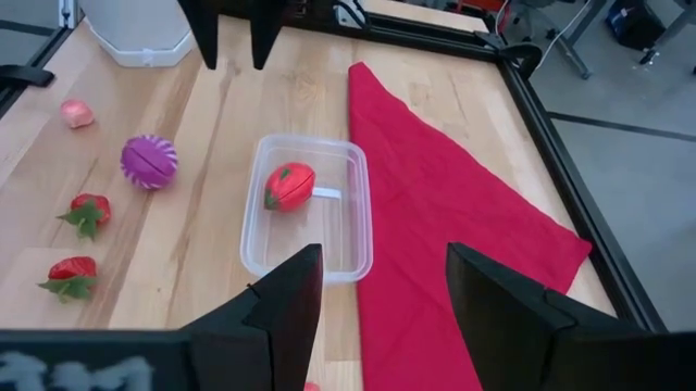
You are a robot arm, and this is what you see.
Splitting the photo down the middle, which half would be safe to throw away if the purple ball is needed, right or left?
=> right
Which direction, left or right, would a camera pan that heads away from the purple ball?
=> right
